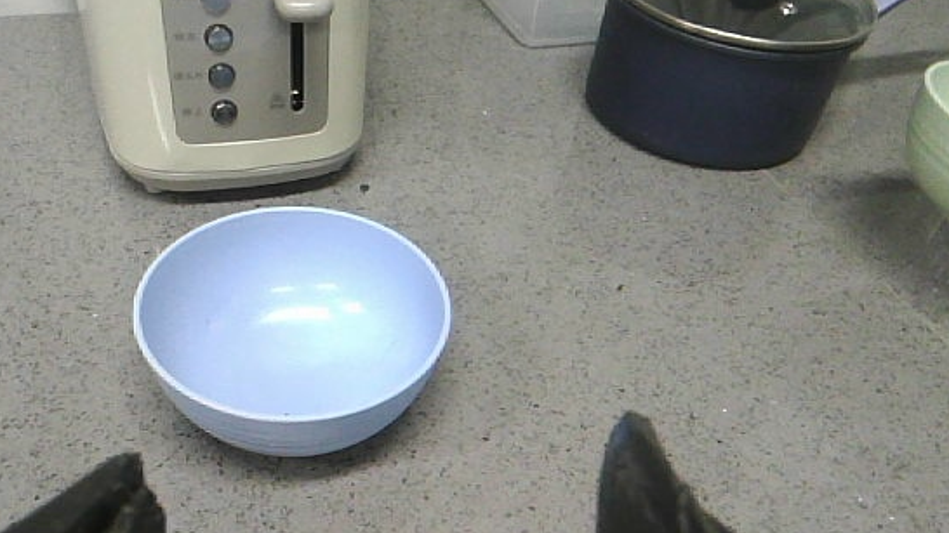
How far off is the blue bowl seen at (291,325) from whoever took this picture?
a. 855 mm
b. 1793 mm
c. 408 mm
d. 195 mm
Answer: c.
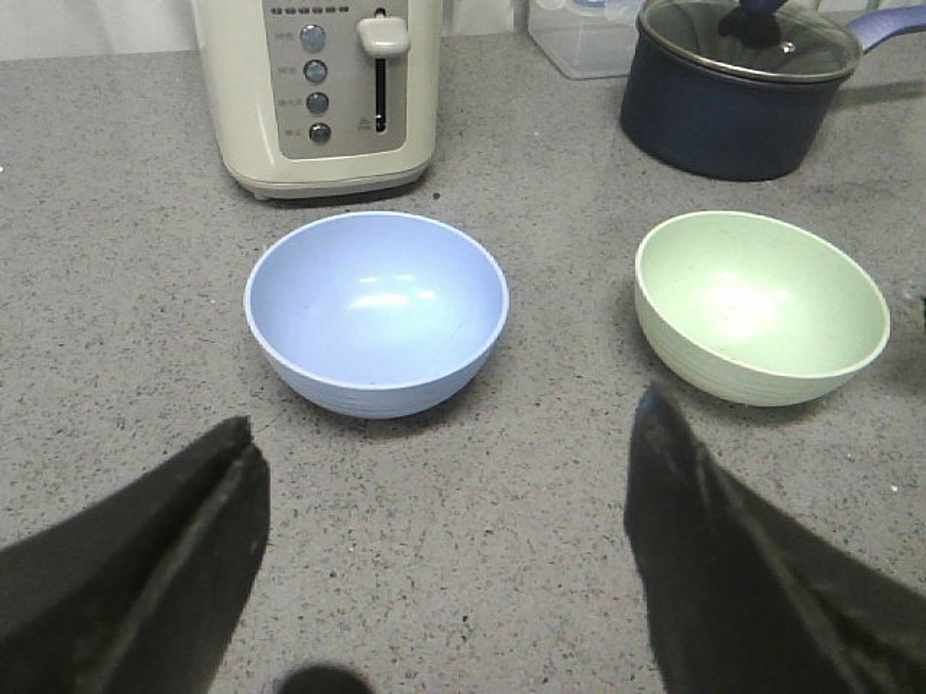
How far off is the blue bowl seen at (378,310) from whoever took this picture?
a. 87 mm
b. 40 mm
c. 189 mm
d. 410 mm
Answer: d.
